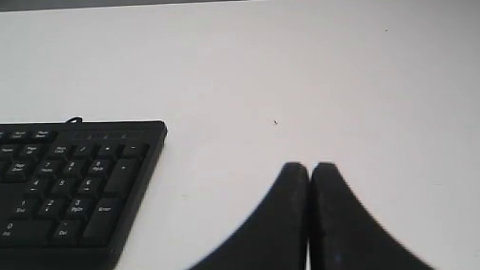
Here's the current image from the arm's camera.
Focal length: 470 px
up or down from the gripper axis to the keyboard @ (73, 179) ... Down.
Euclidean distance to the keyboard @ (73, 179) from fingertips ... 276mm.
